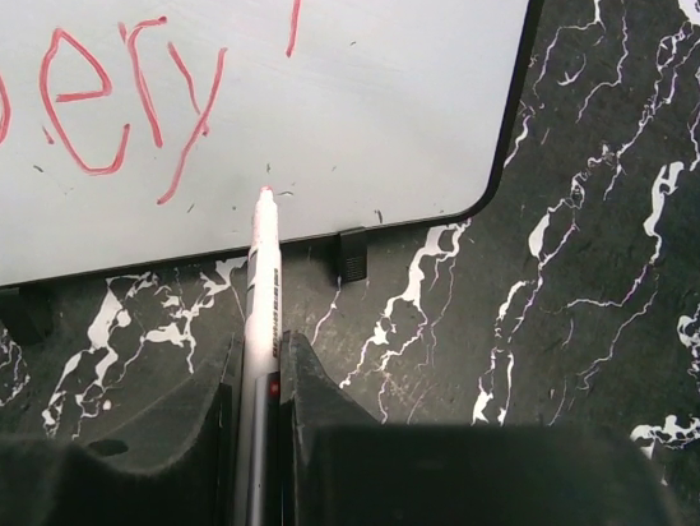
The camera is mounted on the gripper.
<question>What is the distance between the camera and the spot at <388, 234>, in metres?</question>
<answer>0.305 m</answer>
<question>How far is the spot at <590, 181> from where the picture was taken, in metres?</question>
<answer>0.337 m</answer>
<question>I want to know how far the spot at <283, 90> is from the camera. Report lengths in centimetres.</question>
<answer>21.7 cm</answer>
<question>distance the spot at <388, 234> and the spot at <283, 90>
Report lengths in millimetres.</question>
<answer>112 mm</answer>
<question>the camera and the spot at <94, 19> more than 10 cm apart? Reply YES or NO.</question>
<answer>YES</answer>
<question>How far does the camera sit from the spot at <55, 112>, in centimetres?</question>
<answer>19.6 cm</answer>
